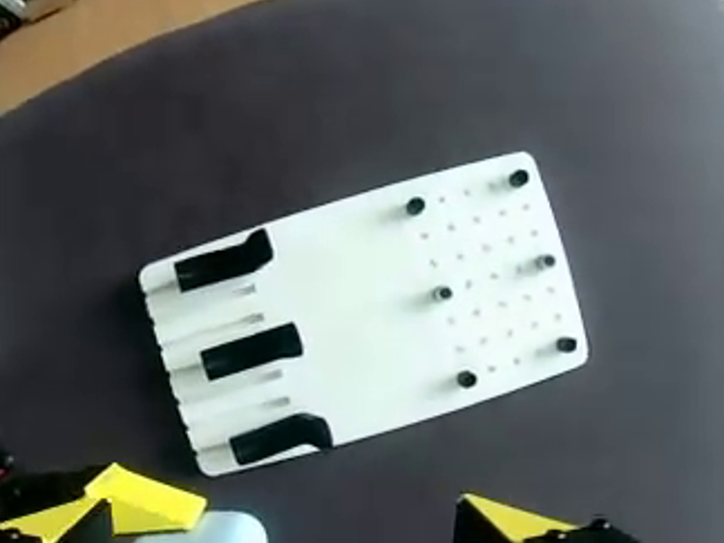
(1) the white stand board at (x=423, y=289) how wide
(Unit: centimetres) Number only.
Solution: 15.7
